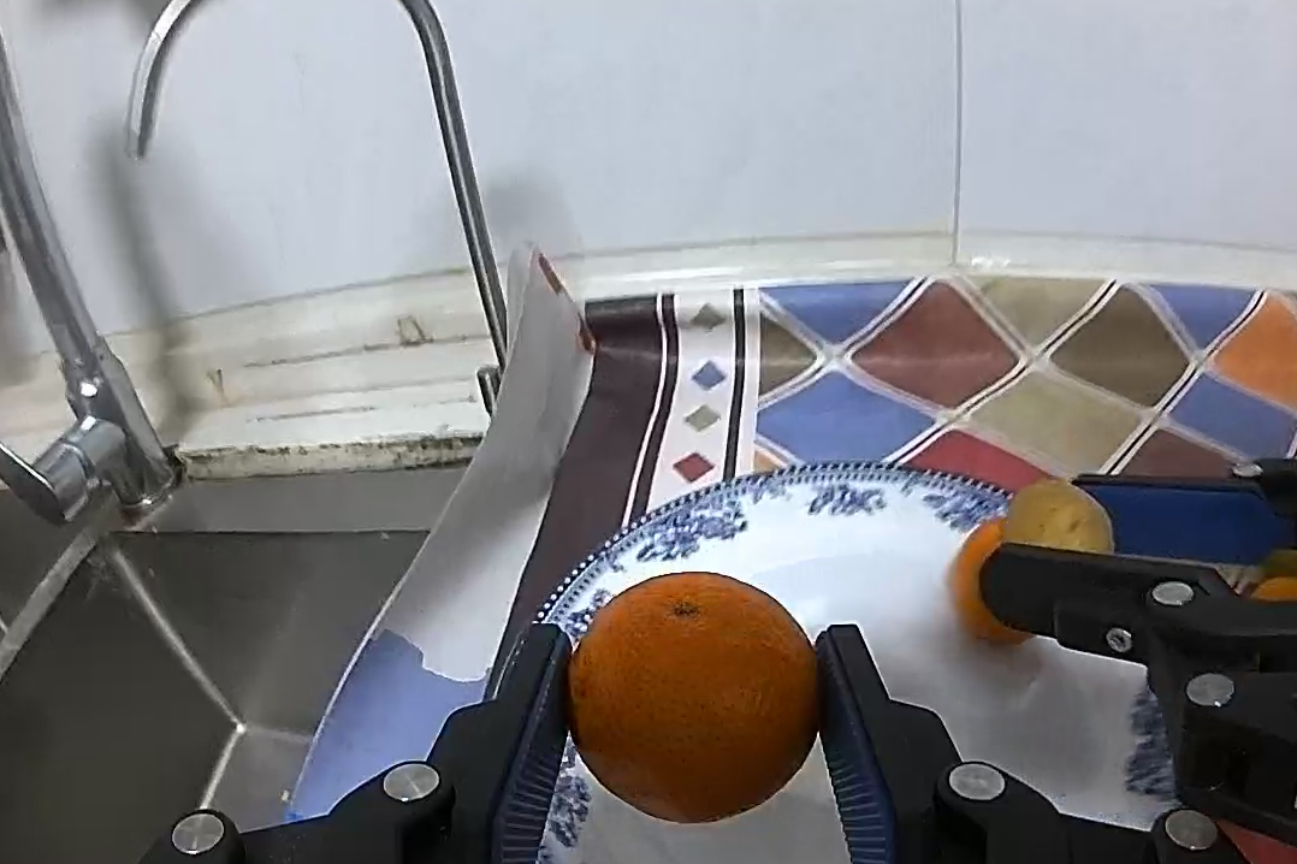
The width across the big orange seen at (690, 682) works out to 3.8 centimeters.
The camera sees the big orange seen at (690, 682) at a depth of 10.1 centimeters.
